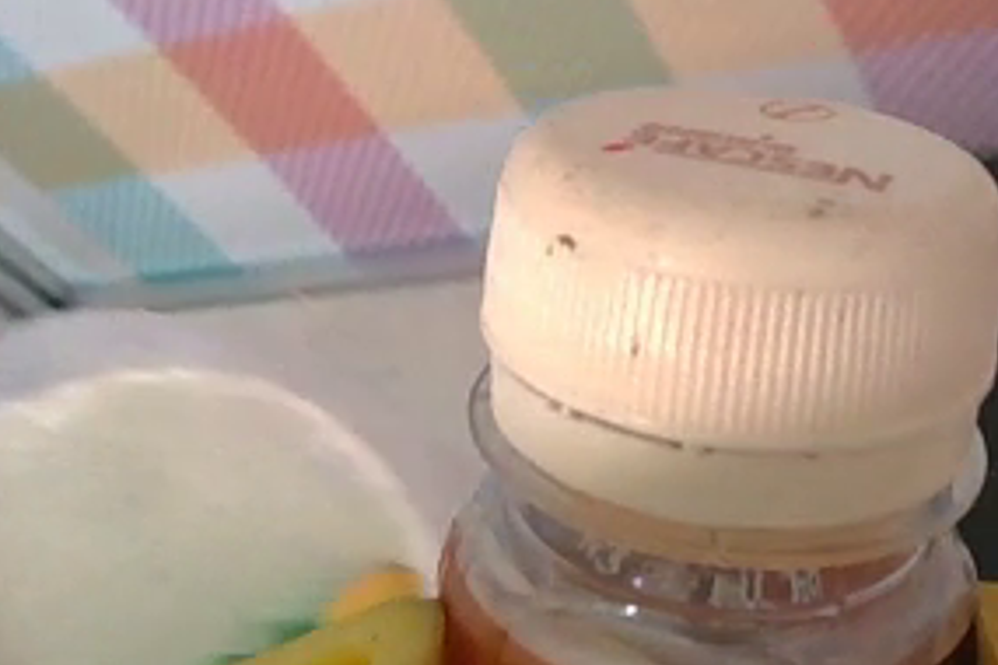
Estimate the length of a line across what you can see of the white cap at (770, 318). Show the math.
Actual size ≈ 3.0 cm
Edges: (484, 291), (996, 340)
Size in pixels = √((996 - 484)² + (340 - 291)²) = 514 px
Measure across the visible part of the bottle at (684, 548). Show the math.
Actual size ≈ 3.2 cm
Edges: (456, 530), (972, 572)
Size in pixels = √((972 - 456)² + (572 - 530)²) = 518 px
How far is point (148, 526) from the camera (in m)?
0.374
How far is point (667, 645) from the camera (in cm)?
7.5
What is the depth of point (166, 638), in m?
0.405
